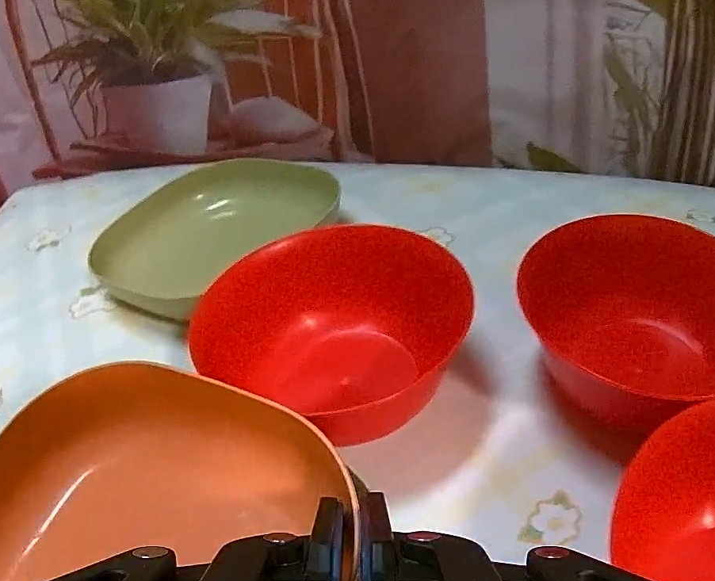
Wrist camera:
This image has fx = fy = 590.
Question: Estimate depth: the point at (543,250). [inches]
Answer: 10 inches

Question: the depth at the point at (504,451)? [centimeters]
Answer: 23 centimeters

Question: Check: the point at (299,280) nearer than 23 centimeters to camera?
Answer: no

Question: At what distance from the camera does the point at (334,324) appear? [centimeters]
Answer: 30 centimeters

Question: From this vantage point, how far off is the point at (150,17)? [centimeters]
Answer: 52 centimeters

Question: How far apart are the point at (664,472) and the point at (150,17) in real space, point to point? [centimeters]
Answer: 57 centimeters

